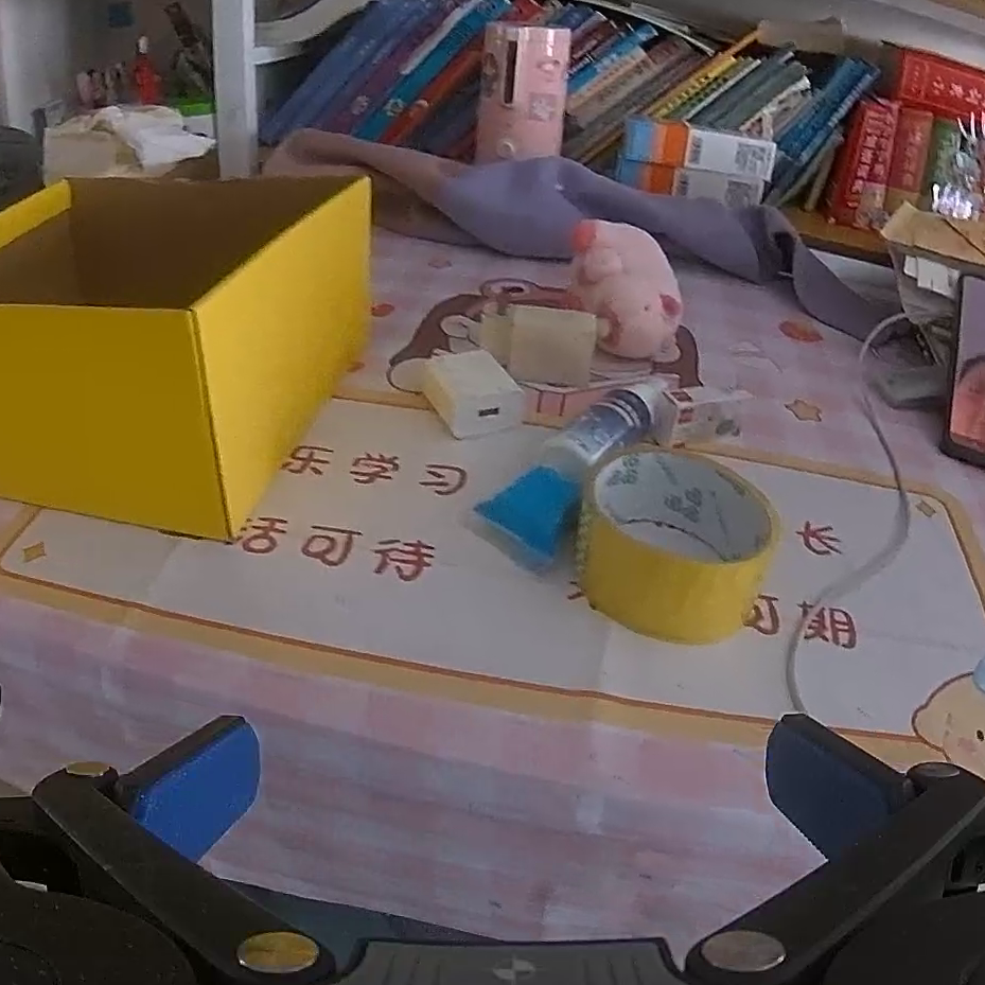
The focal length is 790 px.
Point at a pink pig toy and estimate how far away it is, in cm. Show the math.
Location: (631, 284)
Endpoints: (569, 291), (680, 291)
Size in the image = 680 - 569 = 111 px
True size: about 7.5 cm
Depth = focal length * true size / size in the image = 790 * 7.5 / 111 = 53.4 cm
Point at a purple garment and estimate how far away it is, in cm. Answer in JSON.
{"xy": [535, 199], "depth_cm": 63.1}
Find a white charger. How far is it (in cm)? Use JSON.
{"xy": [472, 392], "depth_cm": 42.3}
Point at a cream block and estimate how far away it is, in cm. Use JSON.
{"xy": [549, 344], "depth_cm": 47.0}
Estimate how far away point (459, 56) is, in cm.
71.1
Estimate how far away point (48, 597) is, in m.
0.317
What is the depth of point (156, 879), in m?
0.064
